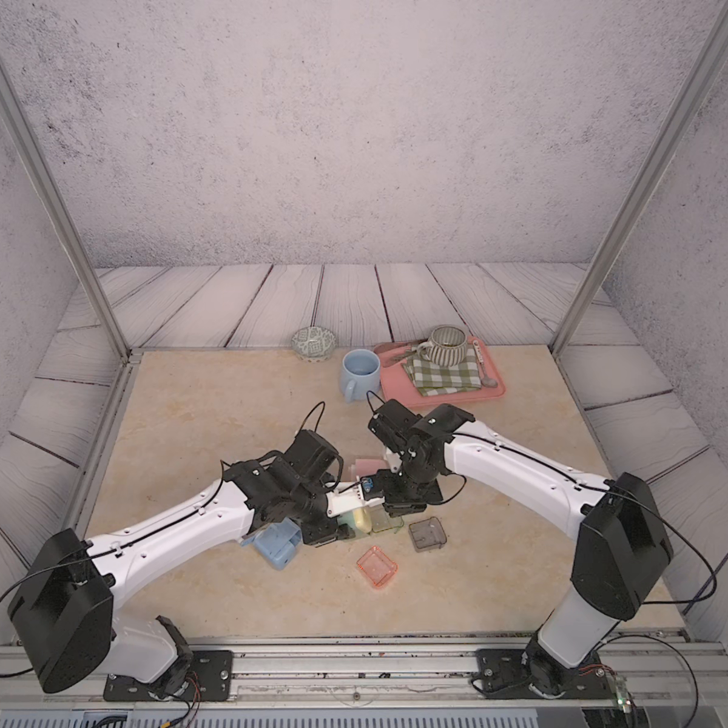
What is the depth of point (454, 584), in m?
0.845
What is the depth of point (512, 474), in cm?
52.9
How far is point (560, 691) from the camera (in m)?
0.663
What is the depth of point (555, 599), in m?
0.830
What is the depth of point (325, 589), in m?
0.839
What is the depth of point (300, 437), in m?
0.636
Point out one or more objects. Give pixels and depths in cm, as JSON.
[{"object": "green checkered cloth", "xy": [429, 379], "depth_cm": 114.7}, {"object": "red transparent tray", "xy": [374, 563], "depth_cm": 87.0}, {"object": "metal spoon", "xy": [488, 383], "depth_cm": 114.4}]
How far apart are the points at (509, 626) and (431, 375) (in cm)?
57.6
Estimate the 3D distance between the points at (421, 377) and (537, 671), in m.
0.657
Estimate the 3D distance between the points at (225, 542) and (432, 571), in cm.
48.5
